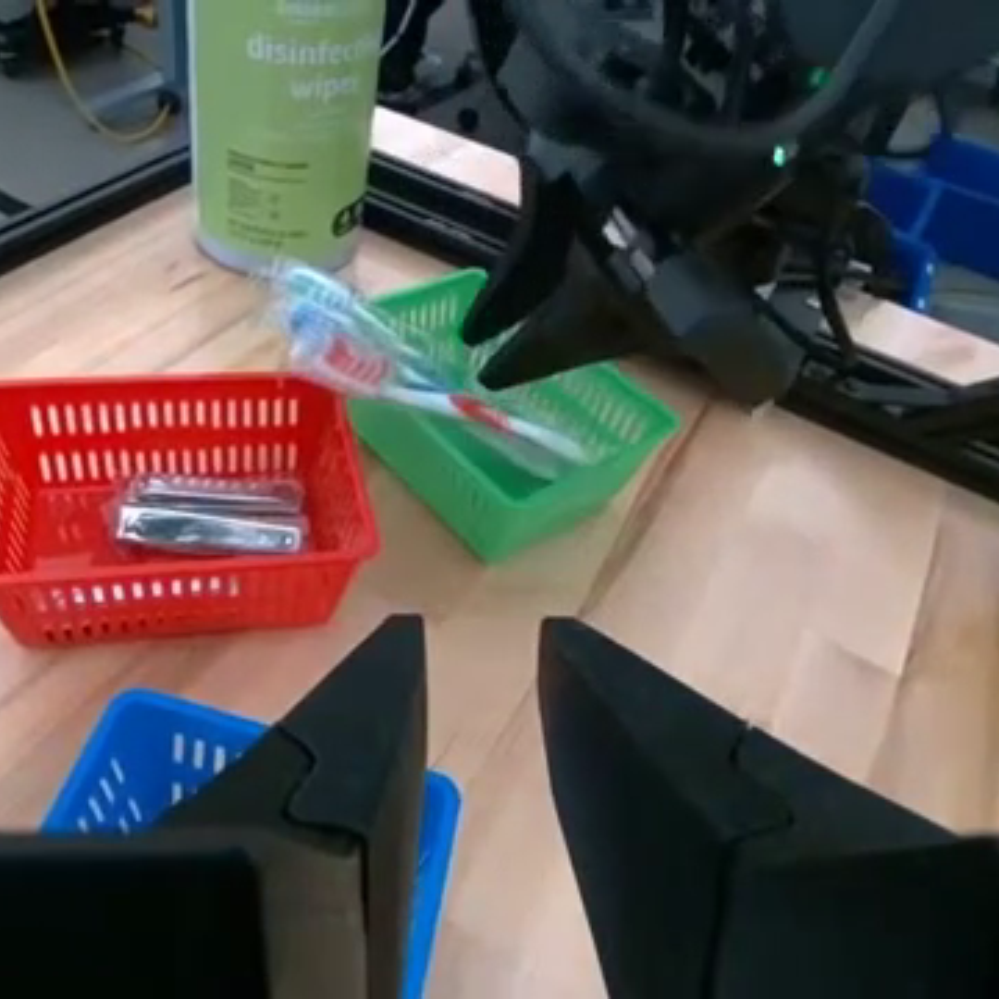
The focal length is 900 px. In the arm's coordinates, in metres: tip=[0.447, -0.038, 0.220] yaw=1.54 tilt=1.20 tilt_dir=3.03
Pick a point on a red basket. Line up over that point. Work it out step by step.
Red basket: at (79, 431)
Where the gripper would land: below the picture
Gap right in the picture ≈ -0.125 m
Gap up in the picture ≈ 0.251 m
Picture right, in the arm's axes = (cos(yaw), sin(yaw)) = (cos(1.54), sin(1.54)) = (0.031, 1.000)
Picture up, in the arm's axes = (-sin(yaw), cos(yaw)) = (-1.000, 0.031)
Move = gap right × picture right + gap up × picture up = -0.125 × (0.031, 1.000) + 0.251 × (-1.000, 0.031) = (-0.255, -0.117) m
New position = tip + move = (0.447, -0.038) + (-0.255, -0.117) = (0.192, -0.155) m
Distance to move = √((-0.255)² + (-0.117)²) = 0.281 m
Lined up before moving (within 0.02 m)? 0.281 ≥ 0.02, so no
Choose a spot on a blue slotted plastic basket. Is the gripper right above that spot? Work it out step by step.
Blue slotted plastic basket: at (165, 739)
Where the gripper would land: below the picture
Gap right in the picture ≈ -0.057 m
Gap up in the picture ≈ 0.098 m
Picture right, in the arm's axes = (cos(yaw), sin(yaw)) = (cos(1.54), sin(1.54)) = (0.031, 1.000)
Picture up, in the arm's axes = (-sin(yaw), cos(yaw)) = (-1.000, 0.031)
Move = gap right × picture right + gap up × picture up = -0.057 × (0.031, 1.000) + 0.098 × (-1.000, 0.031) = (-0.100, -0.054) m
New position = tip + move = (0.447, -0.038) + (-0.100, -0.054) = (0.347, -0.092) m
Distance to move = √((-0.100)² + (-0.054)²) = 0.114 m
Lined up (within 0.02 m)? 0.114 ≥ 0.02, so no
